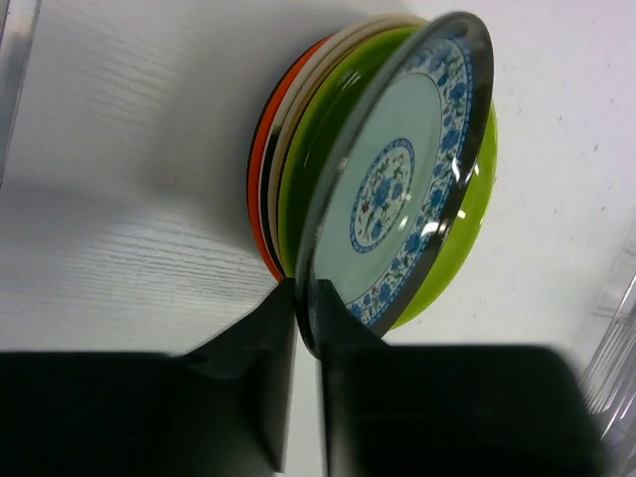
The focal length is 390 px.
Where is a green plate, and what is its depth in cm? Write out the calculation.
Position in the image: (336, 96)
Edges: (278, 233), (380, 33)
Size in the image = √((380 − 278)² + (233 − 33)²) = 225 px
Real size ≈ 8.7 cm
Distance from the camera = focal length × real size ÷ size in the image = 390 × 8.7 ÷ 225 = 15.1 cm
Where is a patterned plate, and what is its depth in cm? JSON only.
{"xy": [394, 179], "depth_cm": 18.9}
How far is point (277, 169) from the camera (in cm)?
14.9
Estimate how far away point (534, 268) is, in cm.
41.8
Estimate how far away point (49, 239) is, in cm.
15.3
